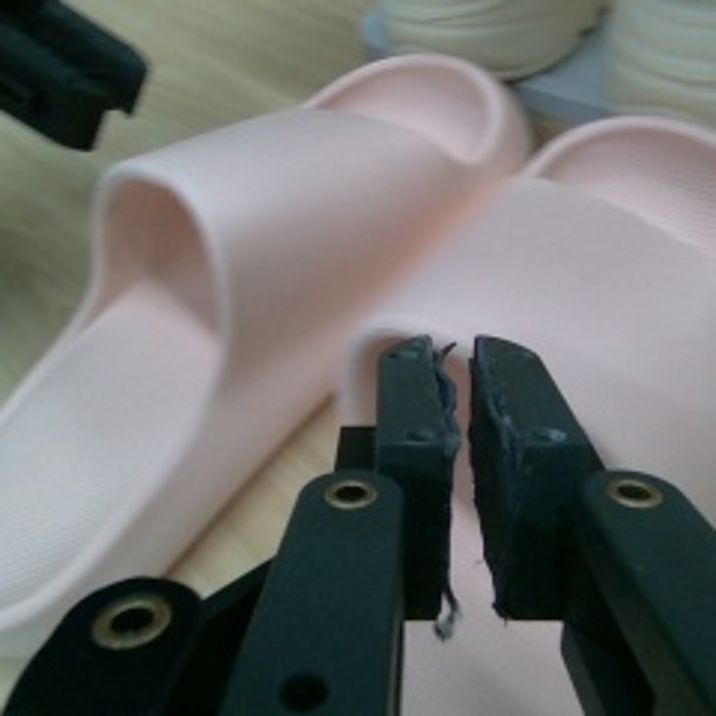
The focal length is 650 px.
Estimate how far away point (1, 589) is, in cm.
18.9
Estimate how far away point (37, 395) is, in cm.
21.9
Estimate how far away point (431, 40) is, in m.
0.246
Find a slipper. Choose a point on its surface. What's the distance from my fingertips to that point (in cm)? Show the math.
Where the fingertips would meet: at (452, 395), depth ≈ 11.2 cm
Slipper: at (269, 222), depth ≈ 17.1 cm
Forward = object depth - fingertip depth = 17.1 - 11.2 = 5.9 cm
Right of the fingertips ≈ -4.3 cm
Down from the fingertips ≈ -4.2 cm
Straight-line distance = sqrt(forward^2 + right^2 + down^2) = sqrt(5.9^2 + (-4.3)^2 + (-4.2)^2) = 8.4 cm
